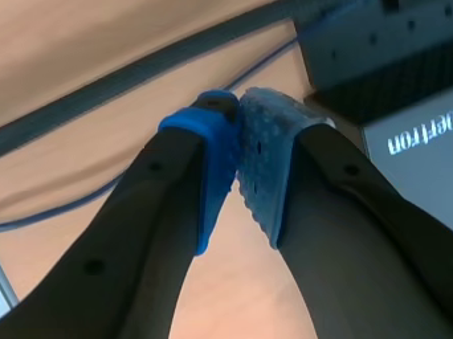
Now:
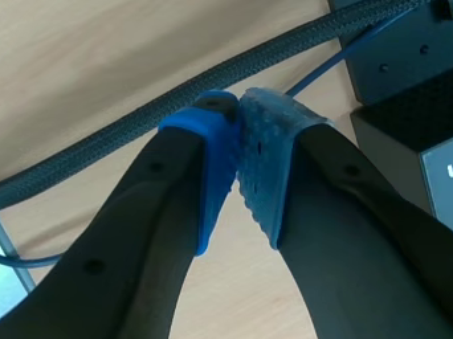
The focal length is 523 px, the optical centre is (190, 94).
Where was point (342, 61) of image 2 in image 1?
[297, 47]
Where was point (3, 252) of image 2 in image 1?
out of view
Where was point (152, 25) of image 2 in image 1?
[117, 2]
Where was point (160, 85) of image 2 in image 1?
[123, 60]
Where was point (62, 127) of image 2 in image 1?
[26, 96]
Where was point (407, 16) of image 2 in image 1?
[358, 7]
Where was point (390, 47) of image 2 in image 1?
[342, 35]
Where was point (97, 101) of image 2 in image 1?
[61, 72]
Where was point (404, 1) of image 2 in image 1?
out of view
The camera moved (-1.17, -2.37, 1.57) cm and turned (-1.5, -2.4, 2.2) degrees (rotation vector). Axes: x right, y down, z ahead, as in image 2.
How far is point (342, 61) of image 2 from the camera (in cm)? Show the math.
Same point in image 1: (297, 47)
Lens distortion: small
Without the rotation = (297, 47) rotated by (1.5, 2.4, -2.2) degrees = (318, 28)
Shift in y = 28 − 61 = -33 px
Pixels from centre = 28 − 94 = -66 px
Depth = (focal length × move down − pixels from centre × move ahead) / shift = (523 × (-2.37) − (-66) × 1.57) / (-33) = (-1239.51 − (-103.62)) / (-33) = -1135.89 / (-33) = 34.4 cm
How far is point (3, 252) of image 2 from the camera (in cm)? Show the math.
Same point in image 1: out of view, so can't triangulate
Estimated depth ≈ 33.2 cm
